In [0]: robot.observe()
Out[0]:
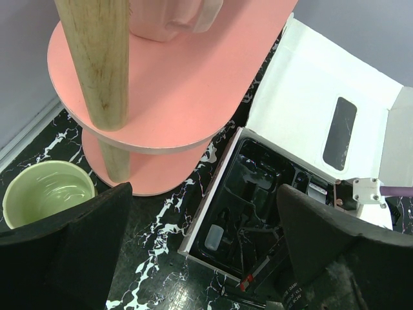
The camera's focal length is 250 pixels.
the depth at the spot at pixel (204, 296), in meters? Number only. 0.356
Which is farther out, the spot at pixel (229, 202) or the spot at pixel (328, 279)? spot at pixel (229, 202)
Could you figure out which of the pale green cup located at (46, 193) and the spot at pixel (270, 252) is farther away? pale green cup located at (46, 193)
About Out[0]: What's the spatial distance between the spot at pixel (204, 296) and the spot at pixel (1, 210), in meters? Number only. 0.296
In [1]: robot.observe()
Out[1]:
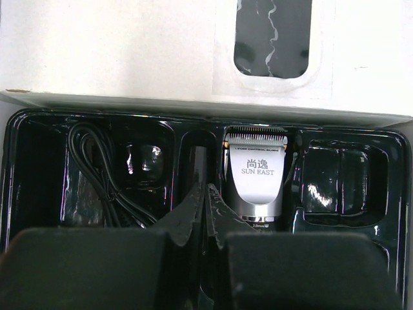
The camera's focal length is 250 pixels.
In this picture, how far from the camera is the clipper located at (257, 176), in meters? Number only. 0.166
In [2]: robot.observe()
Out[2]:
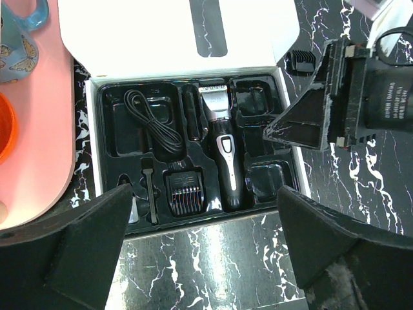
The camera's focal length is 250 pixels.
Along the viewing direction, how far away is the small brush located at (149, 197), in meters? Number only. 0.312
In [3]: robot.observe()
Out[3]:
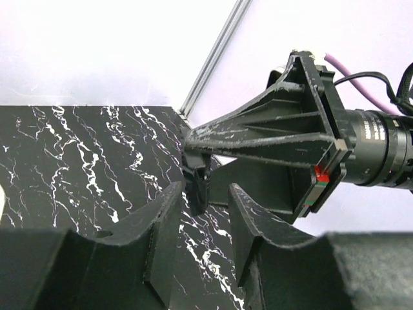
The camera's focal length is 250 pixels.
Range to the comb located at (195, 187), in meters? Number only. 0.168
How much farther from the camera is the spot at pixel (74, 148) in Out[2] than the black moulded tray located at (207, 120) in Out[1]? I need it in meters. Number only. 0.179
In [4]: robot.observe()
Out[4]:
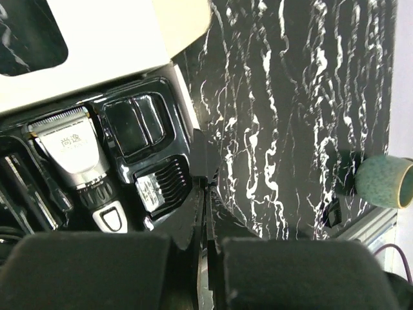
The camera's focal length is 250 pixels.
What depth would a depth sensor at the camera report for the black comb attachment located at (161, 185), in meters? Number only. 0.236
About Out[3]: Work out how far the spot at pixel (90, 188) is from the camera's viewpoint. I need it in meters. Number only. 0.498
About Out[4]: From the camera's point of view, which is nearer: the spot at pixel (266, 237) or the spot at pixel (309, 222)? spot at pixel (266, 237)
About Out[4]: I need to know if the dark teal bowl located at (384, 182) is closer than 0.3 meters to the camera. no
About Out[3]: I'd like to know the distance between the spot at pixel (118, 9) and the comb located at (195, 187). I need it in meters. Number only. 0.546
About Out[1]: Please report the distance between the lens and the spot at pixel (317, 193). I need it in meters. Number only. 0.171
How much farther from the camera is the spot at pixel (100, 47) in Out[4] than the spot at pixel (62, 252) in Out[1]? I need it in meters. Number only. 0.144
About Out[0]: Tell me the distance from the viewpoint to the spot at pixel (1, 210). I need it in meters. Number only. 0.323
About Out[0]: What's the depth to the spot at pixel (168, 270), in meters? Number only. 0.356
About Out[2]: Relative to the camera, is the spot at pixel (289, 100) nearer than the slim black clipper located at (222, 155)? no
